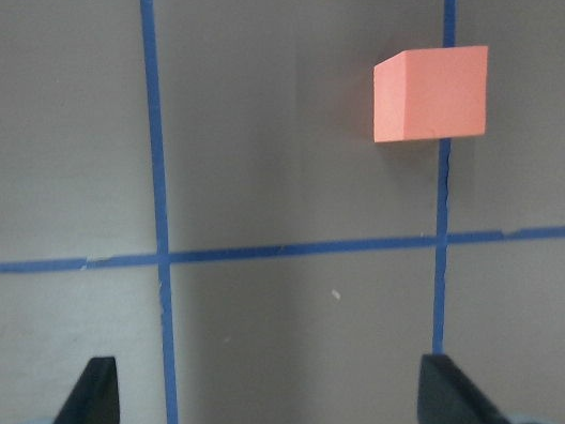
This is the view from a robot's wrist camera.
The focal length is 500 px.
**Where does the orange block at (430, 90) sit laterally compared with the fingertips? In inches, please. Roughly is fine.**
Something like 5 in to the right.

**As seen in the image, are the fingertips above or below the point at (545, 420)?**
The fingertips appear above the point at (545, 420) in the image.

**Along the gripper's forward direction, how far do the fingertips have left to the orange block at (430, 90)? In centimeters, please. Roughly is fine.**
Approximately 21 cm.

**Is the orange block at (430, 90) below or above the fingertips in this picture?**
In the picture, the orange block at (430, 90) is above the fingertips.

